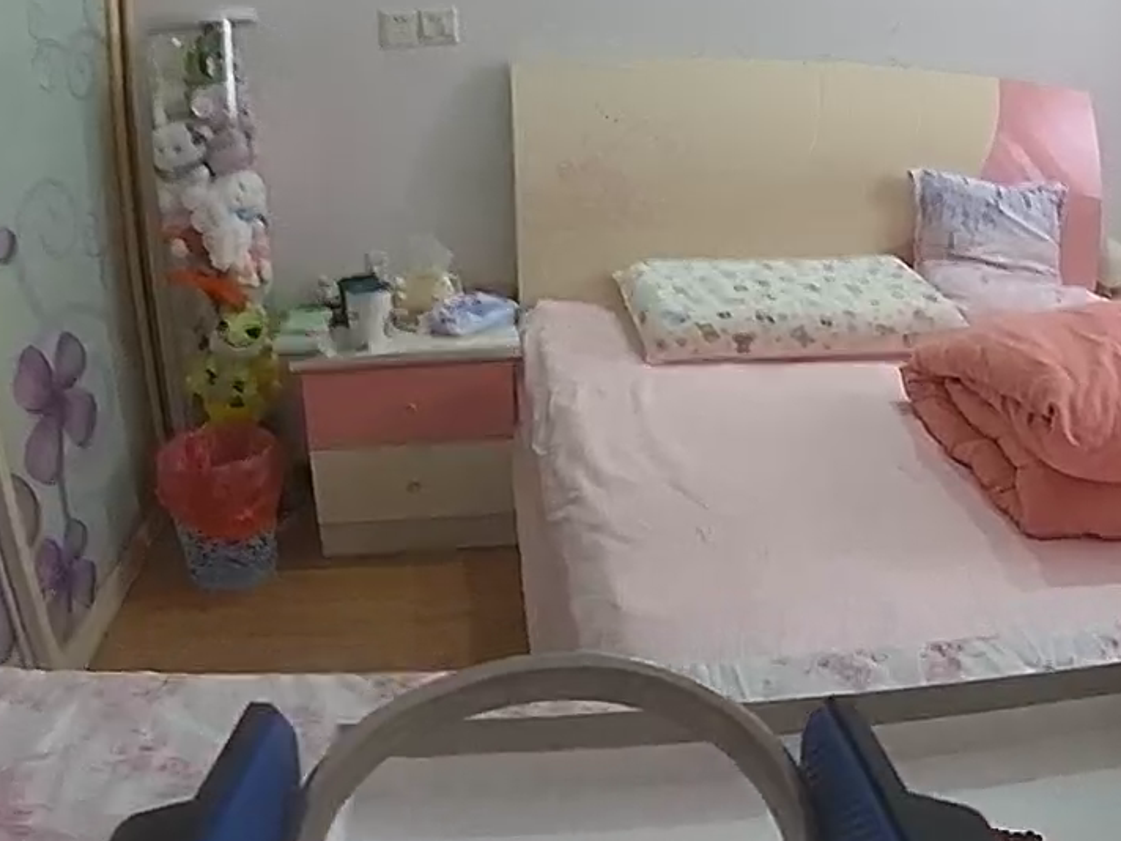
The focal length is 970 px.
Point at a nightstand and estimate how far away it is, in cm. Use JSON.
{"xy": [413, 424], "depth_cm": 195.4}
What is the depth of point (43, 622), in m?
1.500
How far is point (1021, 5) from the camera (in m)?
2.027
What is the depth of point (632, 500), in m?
1.290
